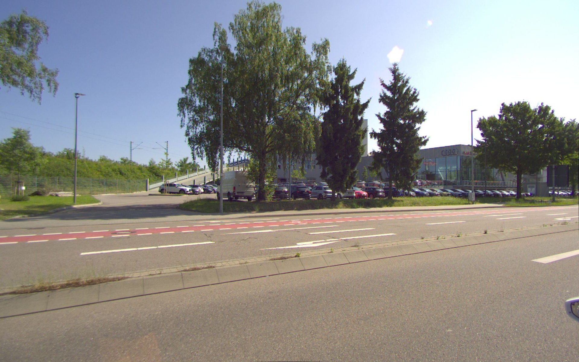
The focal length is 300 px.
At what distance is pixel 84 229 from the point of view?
10.7 metres

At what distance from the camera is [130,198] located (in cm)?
3103

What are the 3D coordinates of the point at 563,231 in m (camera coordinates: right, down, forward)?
(8.91, 1.51, 9.72)

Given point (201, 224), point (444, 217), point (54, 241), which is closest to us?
point (54, 241)

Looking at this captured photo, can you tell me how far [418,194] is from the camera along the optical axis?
35366mm

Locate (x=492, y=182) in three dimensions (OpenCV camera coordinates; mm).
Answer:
(49881, -86, 73591)

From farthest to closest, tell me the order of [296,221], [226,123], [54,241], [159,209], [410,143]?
[410,143], [226,123], [159,209], [296,221], [54,241]

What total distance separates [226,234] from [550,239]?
9.16 metres

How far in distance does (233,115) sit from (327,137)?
824 centimetres

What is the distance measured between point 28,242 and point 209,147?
46.4 ft

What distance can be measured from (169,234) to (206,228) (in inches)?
60.7

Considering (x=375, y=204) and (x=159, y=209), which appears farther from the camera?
(x=375, y=204)

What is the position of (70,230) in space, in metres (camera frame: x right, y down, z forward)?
(-7.89, 1.61, 10.58)

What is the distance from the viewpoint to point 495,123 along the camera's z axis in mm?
45374

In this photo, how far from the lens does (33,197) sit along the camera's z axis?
2421cm

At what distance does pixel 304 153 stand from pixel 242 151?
567 cm

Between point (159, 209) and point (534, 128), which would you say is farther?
point (534, 128)

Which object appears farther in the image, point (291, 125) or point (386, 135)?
point (386, 135)

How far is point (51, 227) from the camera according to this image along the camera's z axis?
11640 millimetres

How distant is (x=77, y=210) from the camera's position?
18746 mm

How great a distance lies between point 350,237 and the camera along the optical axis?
27.5 ft

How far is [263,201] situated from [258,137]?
4596mm

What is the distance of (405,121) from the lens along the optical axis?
2943cm
